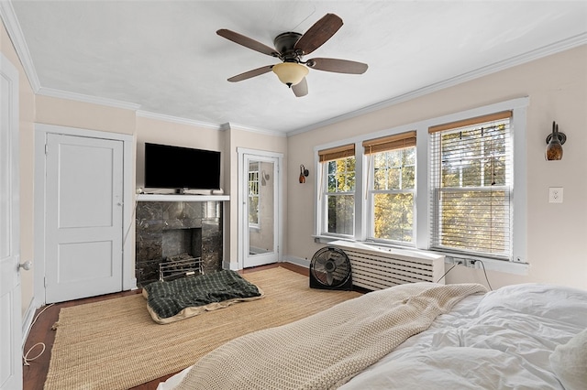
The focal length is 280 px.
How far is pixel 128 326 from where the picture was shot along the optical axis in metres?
2.67

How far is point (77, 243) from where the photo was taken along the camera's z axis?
3.39 meters

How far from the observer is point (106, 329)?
2.60 m

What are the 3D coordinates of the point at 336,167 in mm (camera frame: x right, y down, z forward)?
(697, -457, 4566)

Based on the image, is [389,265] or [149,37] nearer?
[149,37]

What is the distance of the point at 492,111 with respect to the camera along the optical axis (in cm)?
272

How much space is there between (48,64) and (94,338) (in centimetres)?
257

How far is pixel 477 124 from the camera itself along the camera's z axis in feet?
9.45

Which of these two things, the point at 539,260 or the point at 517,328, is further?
the point at 539,260

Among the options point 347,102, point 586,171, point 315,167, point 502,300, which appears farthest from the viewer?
point 315,167

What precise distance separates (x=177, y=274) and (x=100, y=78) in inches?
110

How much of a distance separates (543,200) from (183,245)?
4640 mm

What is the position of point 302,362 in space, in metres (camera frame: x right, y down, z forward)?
(0.03, 0.62, 1.03)

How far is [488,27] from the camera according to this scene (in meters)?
2.08

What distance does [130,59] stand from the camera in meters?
2.55

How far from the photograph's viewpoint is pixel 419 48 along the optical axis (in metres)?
2.36

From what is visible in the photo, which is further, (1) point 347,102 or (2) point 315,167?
(2) point 315,167

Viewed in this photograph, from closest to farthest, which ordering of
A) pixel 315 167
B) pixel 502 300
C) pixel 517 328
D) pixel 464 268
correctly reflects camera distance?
pixel 517 328
pixel 502 300
pixel 464 268
pixel 315 167

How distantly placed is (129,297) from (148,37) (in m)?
2.91

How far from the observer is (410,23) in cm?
202

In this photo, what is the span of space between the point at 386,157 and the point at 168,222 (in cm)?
329

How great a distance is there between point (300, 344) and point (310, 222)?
12.3 feet

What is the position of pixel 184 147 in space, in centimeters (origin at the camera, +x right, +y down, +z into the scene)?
(-166, -72, 428)
